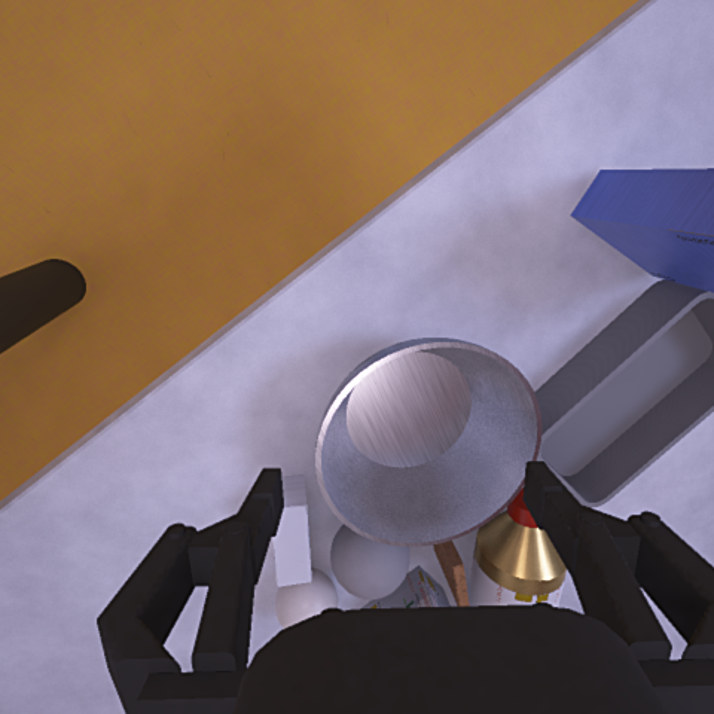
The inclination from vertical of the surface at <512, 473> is 11 degrees.
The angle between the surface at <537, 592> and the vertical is 85 degrees.
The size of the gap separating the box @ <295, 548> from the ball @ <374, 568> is 1.4 cm.
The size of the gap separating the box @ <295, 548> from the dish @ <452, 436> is 2.0 cm.
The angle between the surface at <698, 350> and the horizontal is 0 degrees.
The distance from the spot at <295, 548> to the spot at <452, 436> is 13.3 cm.
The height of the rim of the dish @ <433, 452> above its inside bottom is 5.3 cm.
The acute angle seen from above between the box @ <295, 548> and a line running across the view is 89 degrees.
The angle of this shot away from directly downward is 23 degrees.
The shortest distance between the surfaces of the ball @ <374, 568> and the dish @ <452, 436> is 0.9 cm.
